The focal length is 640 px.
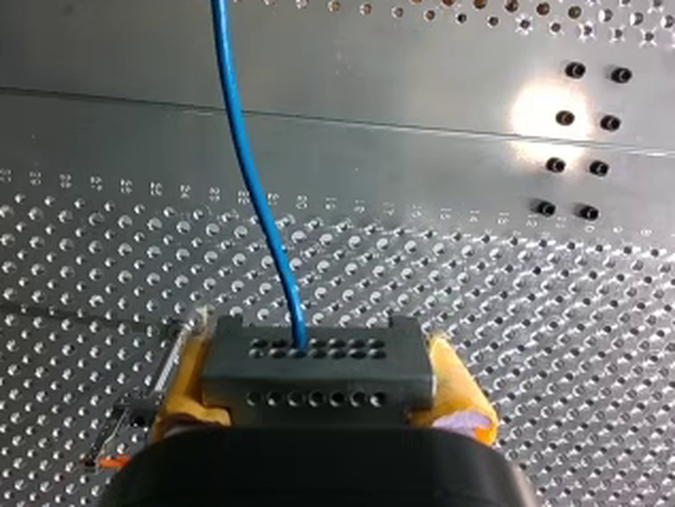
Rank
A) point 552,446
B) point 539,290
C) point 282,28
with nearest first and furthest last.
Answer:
point 282,28
point 539,290
point 552,446

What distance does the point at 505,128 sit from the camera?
0.43 meters

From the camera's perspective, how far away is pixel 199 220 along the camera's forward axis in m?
0.44

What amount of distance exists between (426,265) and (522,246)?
6.8 cm

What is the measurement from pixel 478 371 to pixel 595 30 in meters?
0.24

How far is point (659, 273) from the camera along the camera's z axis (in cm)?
46.8

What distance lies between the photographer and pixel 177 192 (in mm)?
434

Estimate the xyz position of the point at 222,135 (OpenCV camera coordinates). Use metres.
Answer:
(-0.076, -0.078, 0.425)

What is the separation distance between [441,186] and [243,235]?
141mm

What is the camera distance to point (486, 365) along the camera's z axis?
48.3cm

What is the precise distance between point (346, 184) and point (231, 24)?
0.12 meters

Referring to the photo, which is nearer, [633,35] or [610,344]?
[633,35]

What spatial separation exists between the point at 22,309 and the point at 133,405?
0.525 ft

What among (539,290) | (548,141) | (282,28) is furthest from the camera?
(539,290)

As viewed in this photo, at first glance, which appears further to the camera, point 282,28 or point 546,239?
point 546,239

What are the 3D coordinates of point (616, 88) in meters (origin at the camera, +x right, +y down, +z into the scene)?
(0.180, -0.107, 0.430)

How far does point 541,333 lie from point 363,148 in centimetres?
19.1

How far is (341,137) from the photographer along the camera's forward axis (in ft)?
1.41

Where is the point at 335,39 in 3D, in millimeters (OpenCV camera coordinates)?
(-2, -136, 412)

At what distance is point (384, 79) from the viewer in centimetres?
42.0

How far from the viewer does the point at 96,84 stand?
41.1 cm

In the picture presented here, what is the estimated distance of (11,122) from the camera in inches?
16.36
